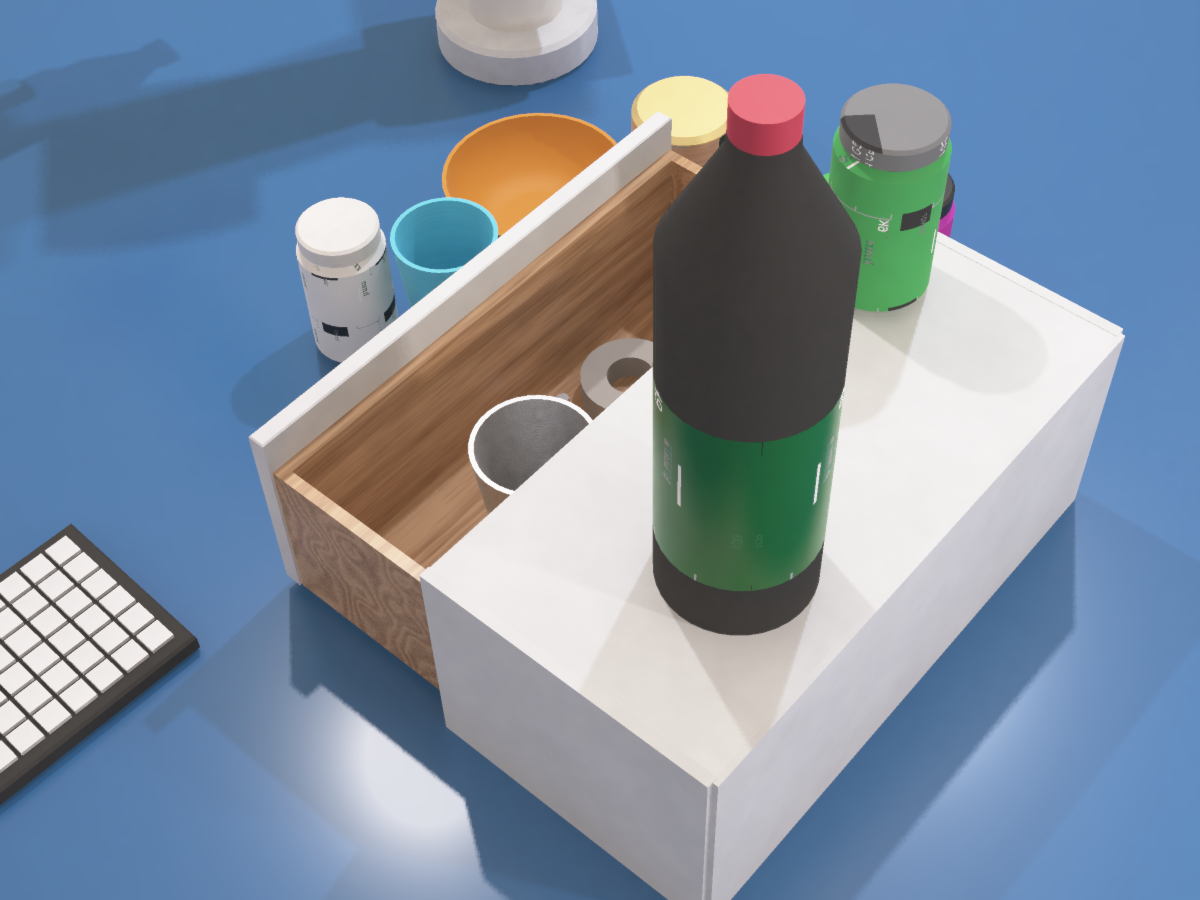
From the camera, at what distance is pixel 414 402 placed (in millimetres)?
1074

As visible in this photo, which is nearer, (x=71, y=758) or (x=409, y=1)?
(x=71, y=758)

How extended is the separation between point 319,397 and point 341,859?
0.263 metres

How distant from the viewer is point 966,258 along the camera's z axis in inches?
41.56

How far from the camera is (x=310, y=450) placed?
1018 mm

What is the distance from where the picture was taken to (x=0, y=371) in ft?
4.023

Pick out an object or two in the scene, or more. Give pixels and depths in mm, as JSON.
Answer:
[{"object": "bottle", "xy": [749, 369], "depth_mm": 731}]

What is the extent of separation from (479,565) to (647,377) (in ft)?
0.522

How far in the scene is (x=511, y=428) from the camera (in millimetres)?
1069

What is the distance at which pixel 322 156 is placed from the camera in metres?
1.362

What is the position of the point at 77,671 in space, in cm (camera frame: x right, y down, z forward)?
(-31.5, 13.3, 105.1)

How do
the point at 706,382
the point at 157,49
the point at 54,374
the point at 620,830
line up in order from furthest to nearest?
the point at 157,49 → the point at 54,374 → the point at 620,830 → the point at 706,382

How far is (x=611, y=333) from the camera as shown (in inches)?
48.10

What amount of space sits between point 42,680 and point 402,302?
0.377 metres

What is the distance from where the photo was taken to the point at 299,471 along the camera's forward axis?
39.93 inches

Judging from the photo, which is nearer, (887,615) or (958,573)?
(887,615)

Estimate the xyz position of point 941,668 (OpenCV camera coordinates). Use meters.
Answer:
(0.207, 0.132, 1.055)

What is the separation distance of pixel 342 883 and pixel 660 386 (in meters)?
0.374
